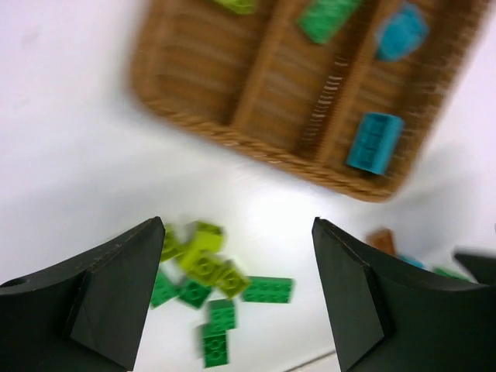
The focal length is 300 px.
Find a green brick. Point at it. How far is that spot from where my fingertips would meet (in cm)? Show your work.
Where the fingertips would meet: at (236, 224), depth ≈ 14.9 cm
Green brick: at (194, 294), depth ≈ 35.0 cm
Forward = object depth - fingertip depth = 35.0 - 14.9 = 20.1 cm
Right of the fingertips ≈ -5.9 cm
Down from the fingertips ≈ 10.6 cm
Total distance = √(forward² + right² + down²) = √(20.1² + (-5.9)² + 10.6²) = 23.5 cm
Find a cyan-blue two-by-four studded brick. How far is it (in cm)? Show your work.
Location: (380, 129)
Edge pixels: (364, 170), (386, 113)
Apparent size = √((386 - 364)² + (170 - 113)²) = 61 px
Real size ≈ 6.4 cm
Depth = focal length × real size / apparent size = 300 × 6.4 / 61 = 31.5 cm
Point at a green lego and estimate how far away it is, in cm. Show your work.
Location: (266, 290)
Edge pixels: (247, 289), (292, 291)
Apparent size = √((292 - 247)² + (291 - 289)²) = 45 px
Real size ≈ 5.7 cm
Depth = focal length × real size / apparent size = 300 × 5.7 / 45 = 38.0 cm
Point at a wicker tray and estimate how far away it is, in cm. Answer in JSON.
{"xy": [240, 80], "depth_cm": 31.2}
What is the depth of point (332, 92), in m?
0.312
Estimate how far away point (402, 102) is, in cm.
34.6
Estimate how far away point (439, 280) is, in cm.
7.1
